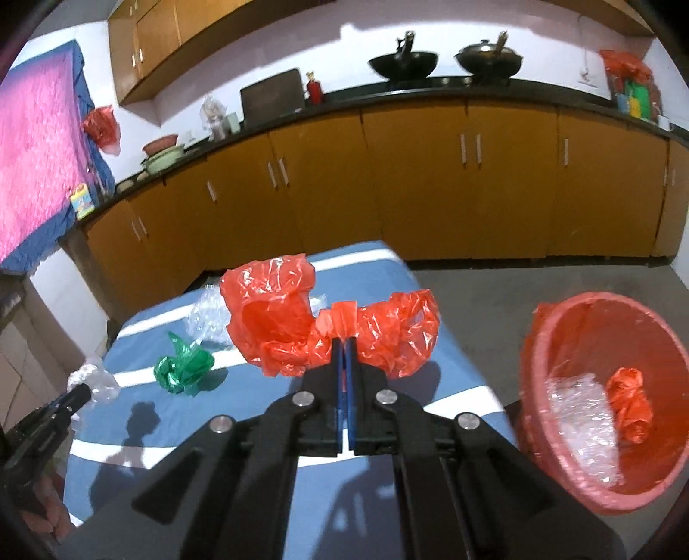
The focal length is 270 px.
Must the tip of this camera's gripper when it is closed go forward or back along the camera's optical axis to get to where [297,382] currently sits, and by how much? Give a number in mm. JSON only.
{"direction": "forward", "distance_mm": 117}

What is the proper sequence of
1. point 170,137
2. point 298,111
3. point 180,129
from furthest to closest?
point 180,129
point 170,137
point 298,111

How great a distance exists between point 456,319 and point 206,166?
1297 mm

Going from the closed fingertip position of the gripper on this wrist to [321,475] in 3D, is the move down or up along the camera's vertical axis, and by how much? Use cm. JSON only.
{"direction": "down", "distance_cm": 11.4}

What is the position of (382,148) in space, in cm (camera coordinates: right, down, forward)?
(14.3, -48.2, 87.2)

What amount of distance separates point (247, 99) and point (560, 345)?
5.932 feet

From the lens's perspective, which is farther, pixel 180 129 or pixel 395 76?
pixel 180 129

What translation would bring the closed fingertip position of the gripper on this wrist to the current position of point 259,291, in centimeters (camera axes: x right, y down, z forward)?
(-4.6, -3.1, 0.7)

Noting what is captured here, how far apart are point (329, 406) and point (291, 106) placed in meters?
1.604

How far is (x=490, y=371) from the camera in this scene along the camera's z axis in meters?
0.697

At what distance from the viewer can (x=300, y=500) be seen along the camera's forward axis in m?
0.148

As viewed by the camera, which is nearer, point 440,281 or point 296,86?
point 440,281

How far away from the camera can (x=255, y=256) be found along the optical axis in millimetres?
1344

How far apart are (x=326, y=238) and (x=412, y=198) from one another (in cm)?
42.1

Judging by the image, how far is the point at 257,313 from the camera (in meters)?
0.133

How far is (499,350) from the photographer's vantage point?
74.3 centimetres

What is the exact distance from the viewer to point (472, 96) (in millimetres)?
660

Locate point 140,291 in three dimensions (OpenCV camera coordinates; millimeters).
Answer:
(-1063, 55, 1090)

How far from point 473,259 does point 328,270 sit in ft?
3.240

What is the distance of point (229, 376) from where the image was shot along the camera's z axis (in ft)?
0.877

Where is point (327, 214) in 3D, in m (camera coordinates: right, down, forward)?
(-0.063, -0.281, 1.094)

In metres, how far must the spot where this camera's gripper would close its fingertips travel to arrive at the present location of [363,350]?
0.011

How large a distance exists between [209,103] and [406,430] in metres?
1.749

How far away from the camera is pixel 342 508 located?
0.138 metres

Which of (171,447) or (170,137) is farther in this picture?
(170,137)

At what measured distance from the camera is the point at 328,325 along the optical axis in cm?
13.0

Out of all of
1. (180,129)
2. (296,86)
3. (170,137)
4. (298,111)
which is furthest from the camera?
(180,129)
